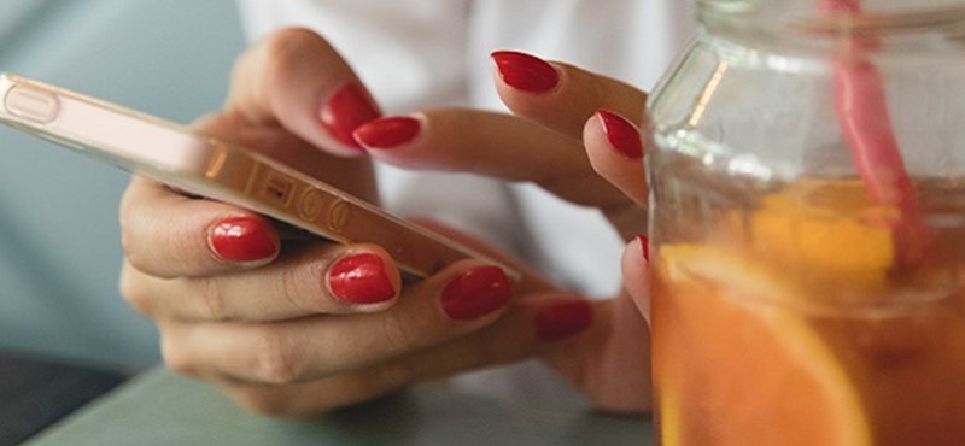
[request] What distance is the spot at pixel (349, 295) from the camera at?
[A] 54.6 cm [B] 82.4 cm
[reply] A
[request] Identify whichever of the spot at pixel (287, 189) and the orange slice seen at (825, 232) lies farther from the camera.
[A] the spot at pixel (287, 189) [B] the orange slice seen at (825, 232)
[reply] A
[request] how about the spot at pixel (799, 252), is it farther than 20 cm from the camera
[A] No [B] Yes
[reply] B
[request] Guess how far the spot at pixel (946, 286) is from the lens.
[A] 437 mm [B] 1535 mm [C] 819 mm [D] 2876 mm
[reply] A
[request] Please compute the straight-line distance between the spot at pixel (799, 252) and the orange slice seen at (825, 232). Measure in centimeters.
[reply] 0.7 cm
